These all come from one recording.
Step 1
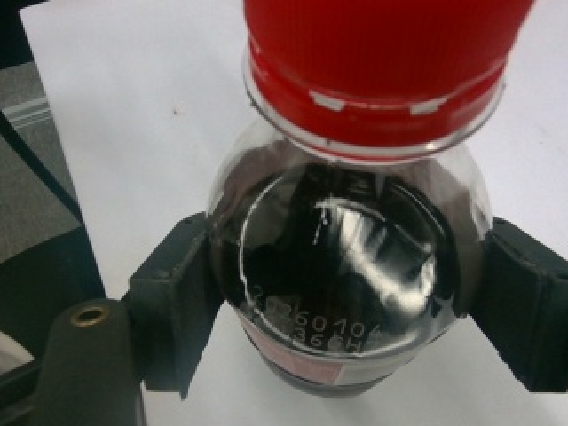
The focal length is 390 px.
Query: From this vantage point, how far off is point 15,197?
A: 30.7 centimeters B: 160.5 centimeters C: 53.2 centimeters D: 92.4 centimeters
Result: D
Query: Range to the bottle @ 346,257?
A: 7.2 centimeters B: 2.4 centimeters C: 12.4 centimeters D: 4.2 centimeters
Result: A
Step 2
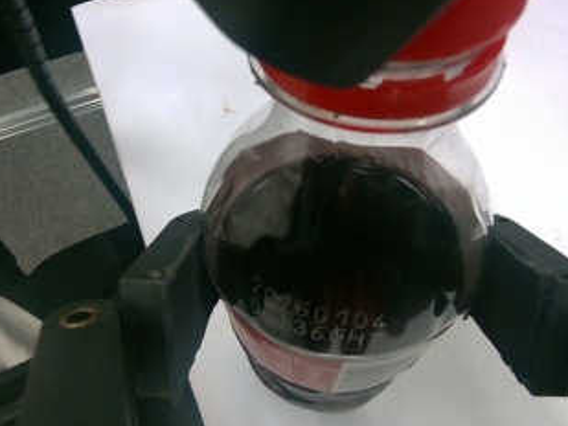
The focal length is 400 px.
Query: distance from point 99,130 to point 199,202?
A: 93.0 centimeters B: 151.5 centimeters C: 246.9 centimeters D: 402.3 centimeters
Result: A
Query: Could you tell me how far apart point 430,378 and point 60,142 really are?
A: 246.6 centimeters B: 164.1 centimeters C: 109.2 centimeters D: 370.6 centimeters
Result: C
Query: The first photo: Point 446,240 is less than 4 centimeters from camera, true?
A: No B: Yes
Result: A
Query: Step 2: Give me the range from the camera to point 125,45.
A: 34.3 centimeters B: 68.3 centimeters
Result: A
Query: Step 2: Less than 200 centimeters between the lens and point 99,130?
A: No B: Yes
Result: B
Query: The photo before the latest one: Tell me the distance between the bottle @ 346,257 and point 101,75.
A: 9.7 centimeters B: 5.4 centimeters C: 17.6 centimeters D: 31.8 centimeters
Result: D
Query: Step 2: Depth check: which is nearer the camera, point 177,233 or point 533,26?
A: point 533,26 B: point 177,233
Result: B
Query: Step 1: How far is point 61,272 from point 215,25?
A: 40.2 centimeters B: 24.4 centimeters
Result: B
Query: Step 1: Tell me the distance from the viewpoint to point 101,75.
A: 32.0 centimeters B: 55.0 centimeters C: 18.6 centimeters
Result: A
